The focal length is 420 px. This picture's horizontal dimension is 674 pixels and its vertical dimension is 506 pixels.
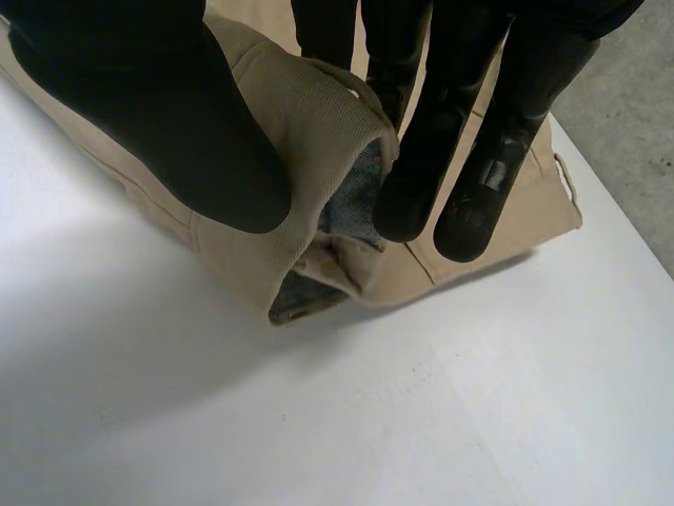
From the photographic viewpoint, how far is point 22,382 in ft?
0.40

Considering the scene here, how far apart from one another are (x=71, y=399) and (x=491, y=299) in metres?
0.25

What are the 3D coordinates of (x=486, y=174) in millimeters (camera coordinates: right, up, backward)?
(42, 20, -113)

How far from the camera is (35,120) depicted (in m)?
0.16

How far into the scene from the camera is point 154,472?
130mm

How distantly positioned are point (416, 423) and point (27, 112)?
8.47 inches

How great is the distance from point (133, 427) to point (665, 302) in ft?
1.99

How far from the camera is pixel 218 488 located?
13.8cm

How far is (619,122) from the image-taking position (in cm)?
59.4

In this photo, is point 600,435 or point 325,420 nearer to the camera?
point 325,420

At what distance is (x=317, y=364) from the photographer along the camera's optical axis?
0.18 m

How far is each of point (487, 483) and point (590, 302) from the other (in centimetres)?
24.6

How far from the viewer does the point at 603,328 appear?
0.37 meters

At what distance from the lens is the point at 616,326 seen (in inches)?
15.16

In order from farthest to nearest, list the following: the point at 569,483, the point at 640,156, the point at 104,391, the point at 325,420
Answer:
the point at 640,156
the point at 569,483
the point at 325,420
the point at 104,391

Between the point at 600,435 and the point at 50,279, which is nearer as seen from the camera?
the point at 50,279

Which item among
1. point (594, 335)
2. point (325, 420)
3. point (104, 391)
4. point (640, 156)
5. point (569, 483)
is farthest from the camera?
point (640, 156)

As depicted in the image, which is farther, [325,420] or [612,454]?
[612,454]

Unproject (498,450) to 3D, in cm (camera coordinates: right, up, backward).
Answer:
(8.8, -10.7, -21.8)

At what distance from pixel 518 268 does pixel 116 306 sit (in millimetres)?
292

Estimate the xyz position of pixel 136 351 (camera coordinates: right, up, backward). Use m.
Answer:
(-0.069, -0.036, -0.144)

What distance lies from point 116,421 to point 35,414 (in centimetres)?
2.2

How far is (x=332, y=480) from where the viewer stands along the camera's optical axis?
16.1cm
